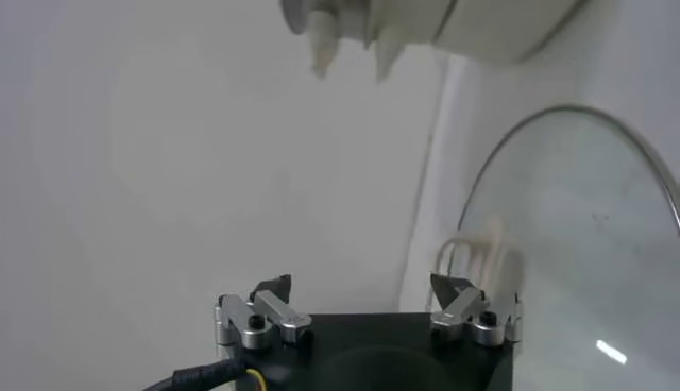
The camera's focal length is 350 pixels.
- pixel (x=274, y=207) camera distance: 681 millimetres.
- depth of the lid located at (x=574, y=234): 212 millimetres.
- pixel (x=557, y=337) depth: 211 millimetres.
- camera-to-pixel (x=659, y=129) distance: 166 millimetres.
